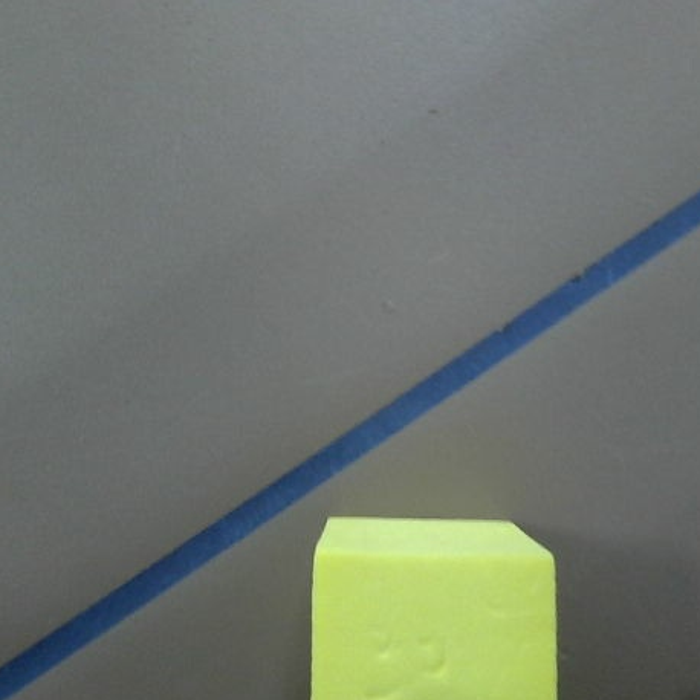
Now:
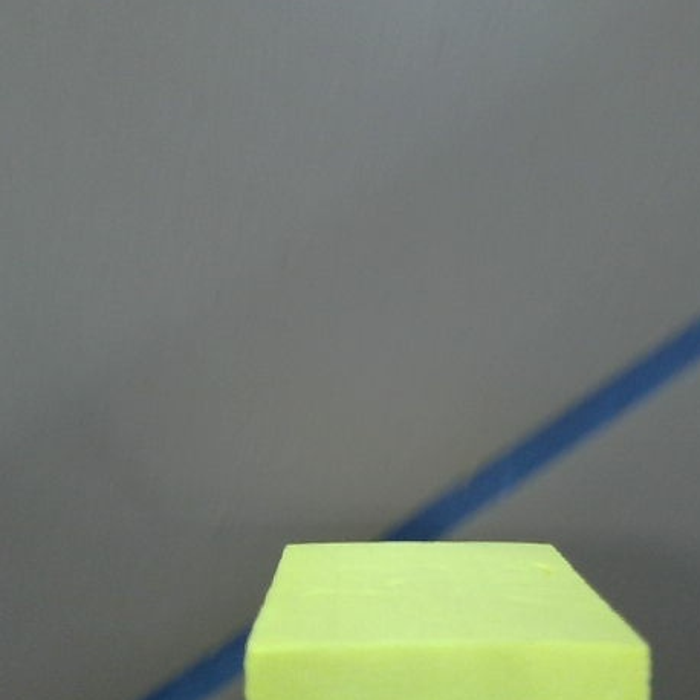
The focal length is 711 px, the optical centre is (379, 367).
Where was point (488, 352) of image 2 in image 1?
[584, 200]
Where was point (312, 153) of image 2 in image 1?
[446, 54]
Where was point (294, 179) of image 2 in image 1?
[432, 73]
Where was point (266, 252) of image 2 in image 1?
[413, 128]
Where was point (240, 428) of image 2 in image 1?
[396, 260]
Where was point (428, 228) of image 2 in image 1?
[535, 107]
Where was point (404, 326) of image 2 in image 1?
[519, 181]
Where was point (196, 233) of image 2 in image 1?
[359, 114]
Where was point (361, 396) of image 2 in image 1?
[488, 234]
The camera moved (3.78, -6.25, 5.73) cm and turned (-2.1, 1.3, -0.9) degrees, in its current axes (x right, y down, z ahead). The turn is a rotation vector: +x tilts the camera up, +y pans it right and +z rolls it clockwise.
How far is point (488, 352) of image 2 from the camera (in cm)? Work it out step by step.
In image 1: (584, 200)
Lens distortion: small
Without the rotation = (584, 200) rotated by (2.1, -1.3, 0.9) degrees = (571, 177)
Parallax in y = 177 − 352 = -175 px
Pixels from centre = 177 − 367 = -190 px
Depth = (focal length × move down − pixels from centre × move ahead) / parallax = (711 × (-6.25) − (-190) × 5.73) / (-175) = (-4443.75 − (-1088.7)) / (-175) = -3355.05 / (-175) = 19.2 cm
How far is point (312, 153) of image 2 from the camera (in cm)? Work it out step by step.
In image 1: (446, 54)
Lens distortion: small
Without the rotation = (446, 54) rotated by (2.1, -1.3, 0.9) degrees = (436, 24)
Parallax in y = 24 − 153 = -129 px
Pixels from centre = 24 − 367 = -343 px
Depth = (focal length × move down − pixels from centre × move ahead) / parallax = (711 × (-6.25) − (-343) × 5.73) / (-129) = (-4443.75 − (-1965.39)) / (-129) = -2478.36 / (-129) = 19.2 cm
